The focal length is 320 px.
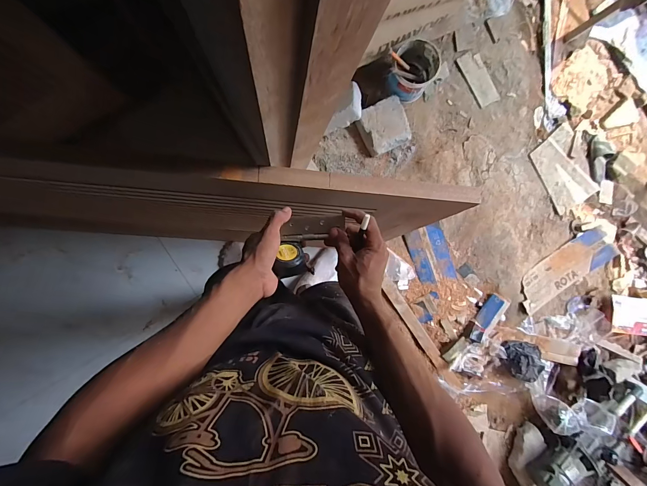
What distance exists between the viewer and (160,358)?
34.7 centimetres

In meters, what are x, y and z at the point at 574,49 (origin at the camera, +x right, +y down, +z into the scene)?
(1.167, -0.897, 1.478)

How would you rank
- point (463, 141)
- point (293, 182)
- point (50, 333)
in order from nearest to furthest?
point (293, 182) < point (50, 333) < point (463, 141)

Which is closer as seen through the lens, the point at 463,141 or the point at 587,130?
the point at 463,141

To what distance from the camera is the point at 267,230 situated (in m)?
0.467

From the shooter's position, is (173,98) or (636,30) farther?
(636,30)

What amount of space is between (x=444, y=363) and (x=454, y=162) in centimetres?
89.0

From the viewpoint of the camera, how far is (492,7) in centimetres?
135.1

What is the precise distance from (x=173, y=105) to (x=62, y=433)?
1.341 meters

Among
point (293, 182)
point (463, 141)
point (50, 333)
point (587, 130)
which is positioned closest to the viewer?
point (293, 182)

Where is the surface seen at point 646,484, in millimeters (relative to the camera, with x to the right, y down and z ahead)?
(1480, 1104, 1456)

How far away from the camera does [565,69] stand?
4.845ft

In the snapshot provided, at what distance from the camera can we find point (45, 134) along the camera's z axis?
109.7cm

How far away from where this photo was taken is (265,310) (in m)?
0.482

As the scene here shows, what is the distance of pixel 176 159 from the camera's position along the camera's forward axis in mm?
1452

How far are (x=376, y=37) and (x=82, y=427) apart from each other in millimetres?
1309

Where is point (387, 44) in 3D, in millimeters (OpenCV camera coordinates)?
(239, -742, 1189)

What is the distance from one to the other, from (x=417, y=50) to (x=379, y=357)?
4.122ft

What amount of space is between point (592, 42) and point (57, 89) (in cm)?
227.9

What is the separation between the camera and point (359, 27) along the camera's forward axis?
0.674 feet

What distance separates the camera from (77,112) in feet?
3.716

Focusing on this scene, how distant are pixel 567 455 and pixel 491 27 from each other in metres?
1.868
